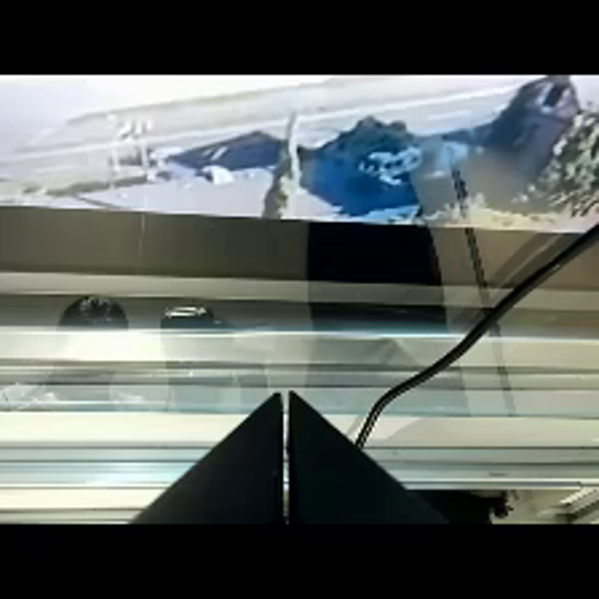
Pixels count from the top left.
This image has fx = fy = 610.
Input: Does the spot at pixel (576, 415) appear deeper in the image than the spot at pixel (431, 217)?
Output: Yep.
Input: How far does the spot at pixel (509, 92) sit from the spot at pixel (421, 100)? Roughly is fine.
Output: 29 millimetres.
Input: Looking at this photo, what's the depth of the spot at pixel (271, 140)? Roughly is fine.
Output: 223 millimetres.
Input: Find the distance between the spot at pixel (421, 100) and the camera. Roughly is fine.
Output: 210 millimetres.
Input: How much is the distance from the spot at pixel (340, 319) to the spot at pixel (311, 110)? Roughly is fine.
Output: 331 millimetres.
